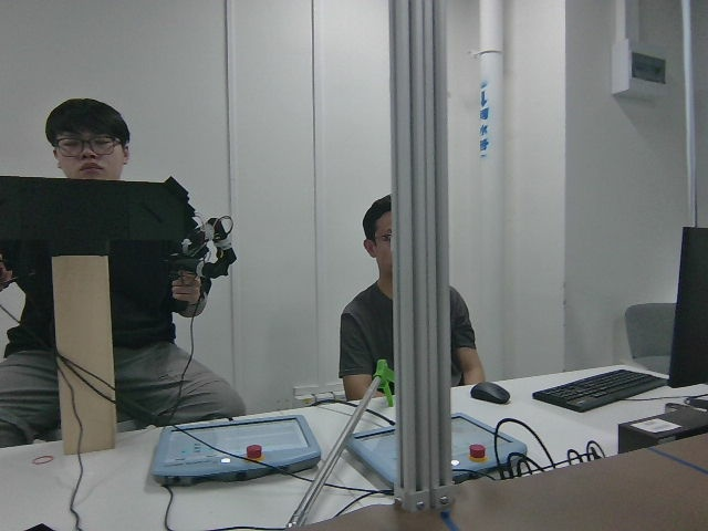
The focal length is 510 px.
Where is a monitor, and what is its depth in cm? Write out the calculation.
Pixel: (689, 345)
Edge pixels: (688, 227), (688, 385)
Size in pixels = 385 - 227 = 158 px
True size ~ 31.6 cm
Depth = focal length * true size / size in pixels = 510 * 31.6 / 158 = 102.0 cm
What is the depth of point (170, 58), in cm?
238.8
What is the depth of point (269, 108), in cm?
251.5
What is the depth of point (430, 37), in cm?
59.5
